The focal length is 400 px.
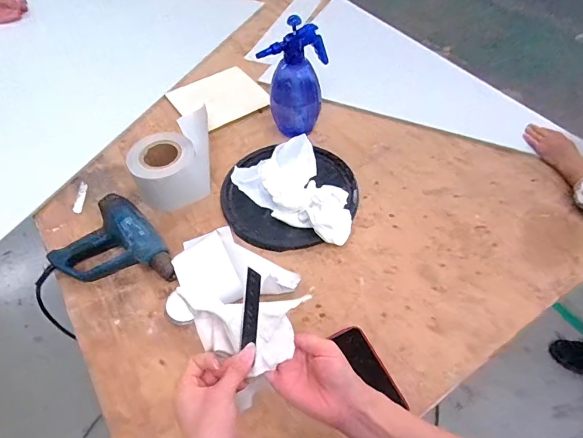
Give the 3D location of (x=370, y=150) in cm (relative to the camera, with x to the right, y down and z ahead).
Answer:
(20.7, -17.9, 105.4)

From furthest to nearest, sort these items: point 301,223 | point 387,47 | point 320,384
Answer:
point 387,47, point 301,223, point 320,384

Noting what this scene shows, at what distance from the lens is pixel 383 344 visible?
72.3 cm

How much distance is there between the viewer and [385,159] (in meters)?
1.023

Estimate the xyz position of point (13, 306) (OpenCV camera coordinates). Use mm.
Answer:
(-1091, 344, 1589)

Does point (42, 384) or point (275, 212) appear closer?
point (275, 212)

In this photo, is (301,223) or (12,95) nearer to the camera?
(301,223)

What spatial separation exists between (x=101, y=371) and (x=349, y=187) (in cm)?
62.0

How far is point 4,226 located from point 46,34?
0.881 metres

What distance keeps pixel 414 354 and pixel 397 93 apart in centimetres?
94.1

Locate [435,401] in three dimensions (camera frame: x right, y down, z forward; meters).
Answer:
(0.237, 0.301, 0.666)

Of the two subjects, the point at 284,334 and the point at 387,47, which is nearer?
the point at 284,334

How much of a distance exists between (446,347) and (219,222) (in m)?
0.519

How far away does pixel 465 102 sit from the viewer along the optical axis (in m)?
1.237

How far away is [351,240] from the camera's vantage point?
33.97 inches

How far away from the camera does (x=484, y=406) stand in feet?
4.662

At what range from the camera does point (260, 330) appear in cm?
43.4

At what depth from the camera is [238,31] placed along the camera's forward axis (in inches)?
53.16

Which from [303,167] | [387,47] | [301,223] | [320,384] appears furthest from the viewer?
[387,47]

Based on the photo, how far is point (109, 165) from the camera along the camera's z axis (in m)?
1.015

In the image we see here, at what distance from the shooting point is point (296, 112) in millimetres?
999

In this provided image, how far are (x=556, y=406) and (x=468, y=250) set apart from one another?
92.8cm

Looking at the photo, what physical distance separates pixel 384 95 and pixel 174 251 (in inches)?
36.20
